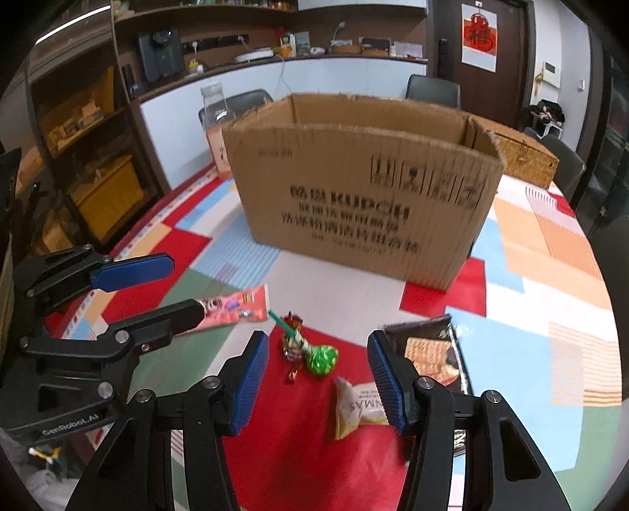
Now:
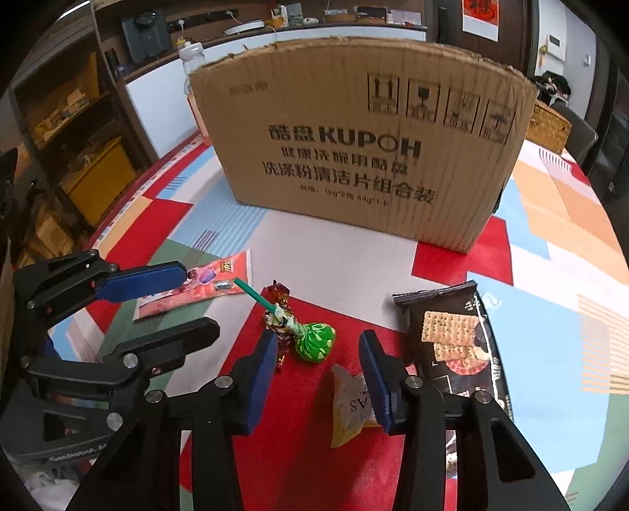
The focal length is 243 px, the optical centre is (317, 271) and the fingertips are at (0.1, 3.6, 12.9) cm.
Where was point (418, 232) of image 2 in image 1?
[406, 274]
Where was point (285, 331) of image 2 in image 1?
[300, 351]
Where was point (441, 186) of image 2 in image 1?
[424, 240]
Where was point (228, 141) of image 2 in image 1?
[254, 192]
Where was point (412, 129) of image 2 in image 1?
[403, 199]
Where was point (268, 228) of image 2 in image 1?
[282, 267]
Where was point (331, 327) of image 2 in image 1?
[335, 349]
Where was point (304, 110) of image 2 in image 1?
[320, 177]
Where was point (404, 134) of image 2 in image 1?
[396, 202]
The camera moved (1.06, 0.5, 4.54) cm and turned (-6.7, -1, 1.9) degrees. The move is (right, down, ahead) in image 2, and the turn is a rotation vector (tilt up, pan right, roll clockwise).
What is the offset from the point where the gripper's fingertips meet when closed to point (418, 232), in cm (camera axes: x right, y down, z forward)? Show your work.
Same point in image 1: (406, 274)
Lens distortion: too large to triangulate
Estimated depth ≈ 18.0 cm
Right of the camera ≈ 8.0 cm
Down from the camera ≈ -3.1 cm
From the fingertips = (right, down, depth) − fingertips = (8.0, -3.1, 18.0) − (0.1, 3.6, 12.9) = (7.9, -6.7, 5.1) cm
Is that point where the fingertips would close? no
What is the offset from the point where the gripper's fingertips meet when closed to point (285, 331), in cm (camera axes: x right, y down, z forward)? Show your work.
Same point in image 1: (300, 351)
Lens distortion: small
Corrected for the turn = (300, 351) rotated by (6.7, 1, -1.9) degrees = (307, 321)
Shift in x = 307 − 285 = 22 px
Pixels from centre = 307 − 317 = -10 px
Depth = (focal length × move right − pixels from centre × move ahead) / shift = (243 × 1.06 − (-10) × 4.54) / 22 = (257.58 − (-45.4)) / 22 = 302.98 / 22 = 13.8 cm
Right of the camera = (x − centre x) × depth / focal length = (285 − 317) × 13.8 / 243 = -1.8 cm
Down from the camera = (y − centre y) × depth / focal length = (331 − 271) × 13.8 / 243 = 3.4 cm
From the fingertips = (right, down, depth) − fingertips = (-1.8, 3.4, 13.8) − (0.1, 3.6, 12.9) = (-1.9, -0.2, 0.9) cm
Is that point where the fingertips would close? maybe
